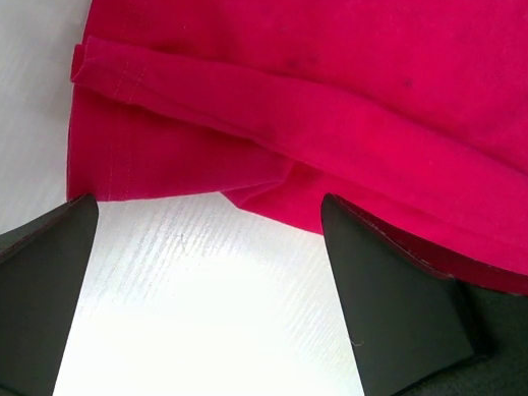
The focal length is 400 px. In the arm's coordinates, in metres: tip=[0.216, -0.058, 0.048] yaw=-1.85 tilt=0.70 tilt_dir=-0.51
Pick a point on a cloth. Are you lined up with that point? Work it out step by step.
Cloth: pixel (276, 59)
Where the gripper would land if it went straight down: (198, 188)
Error right in the picture ≈ 0.038 m
Error up in the picture ≈ 0.053 m
Picture right, in the arm's axes = (cos(yaw), sin(yaw)) = (cos(-1.85), sin(-1.85)) = (-0.276, -0.961)
Picture up, in the arm's axes = (-sin(yaw), cos(yaw)) = (0.961, -0.276)
Move = error right * picture right + error up * picture up = 0.038 * (-0.276, -0.961) + 0.053 * (0.961, -0.276) = (0.040, -0.051) m
Goal = tip + move = (0.216, -0.058) + (0.040, -0.051) = (0.256, -0.109) m
Distance to move = sqrt(0.040^2 + (-0.051)^2) = 0.065 m
Lined up (within 0.02 m)? 0.065 >= 0.02, so no
